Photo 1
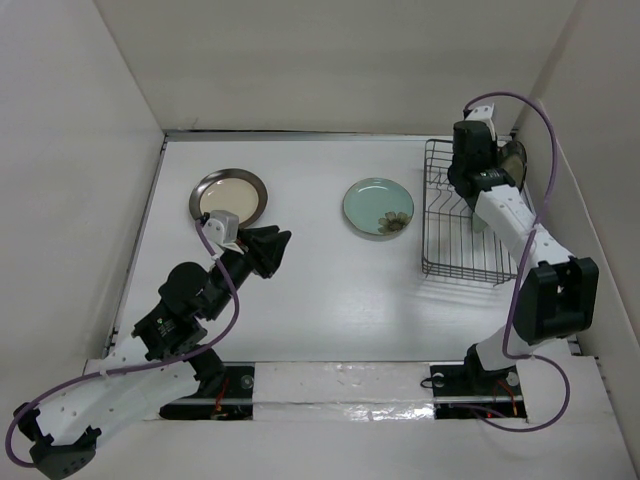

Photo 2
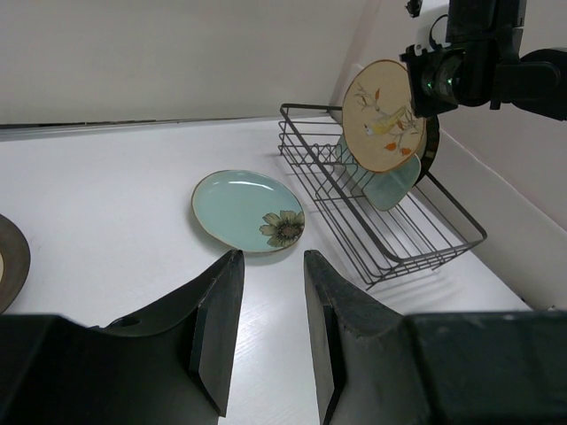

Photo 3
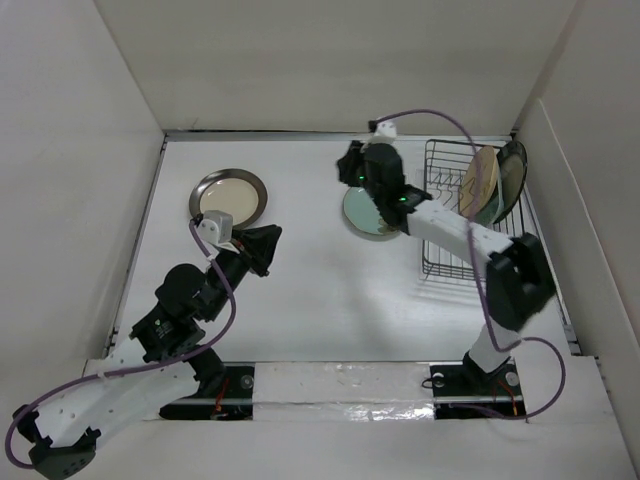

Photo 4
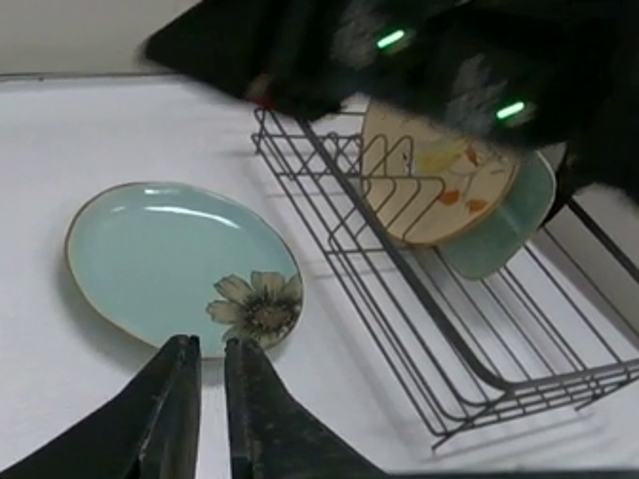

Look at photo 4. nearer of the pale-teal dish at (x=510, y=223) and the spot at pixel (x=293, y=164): pale-teal dish at (x=510, y=223)
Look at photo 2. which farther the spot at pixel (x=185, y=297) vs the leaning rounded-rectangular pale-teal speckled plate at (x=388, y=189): leaning rounded-rectangular pale-teal speckled plate at (x=388, y=189)
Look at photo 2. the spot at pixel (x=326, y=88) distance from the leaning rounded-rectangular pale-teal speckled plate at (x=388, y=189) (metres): 0.427
